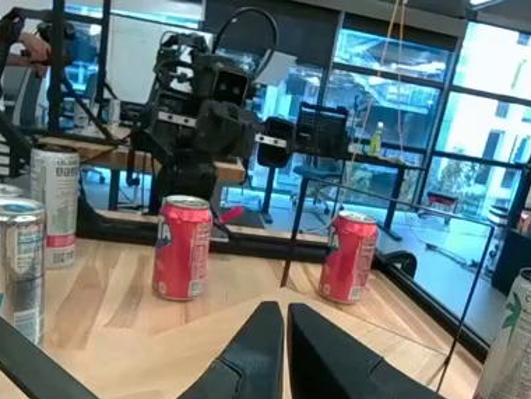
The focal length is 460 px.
Aligning the TCP with the pale can at pixel [11, 216] requires a shift to the left.
The gripper's remaining advance to be level with the pale can at pixel [11, 216] is 258 mm.
